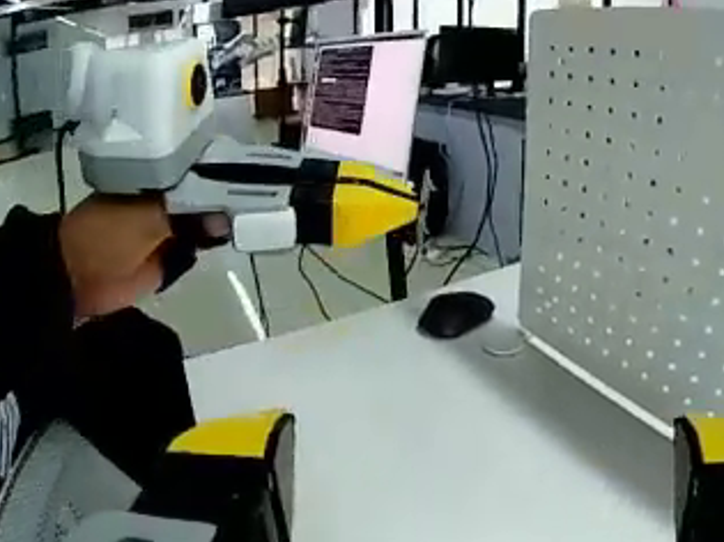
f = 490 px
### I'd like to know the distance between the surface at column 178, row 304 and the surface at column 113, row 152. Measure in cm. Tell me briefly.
About 242.3cm.

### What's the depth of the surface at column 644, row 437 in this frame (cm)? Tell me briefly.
Looks like 38.0cm.

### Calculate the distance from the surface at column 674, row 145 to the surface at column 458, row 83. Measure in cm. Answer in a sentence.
I get 262.6cm.

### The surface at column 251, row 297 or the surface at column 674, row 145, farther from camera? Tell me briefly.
the surface at column 251, row 297

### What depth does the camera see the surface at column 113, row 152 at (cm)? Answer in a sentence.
The depth is 21.1cm.

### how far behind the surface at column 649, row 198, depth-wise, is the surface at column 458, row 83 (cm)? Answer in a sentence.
The gap is 235.9cm.

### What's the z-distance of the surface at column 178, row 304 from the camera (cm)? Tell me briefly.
Around 246.2cm.

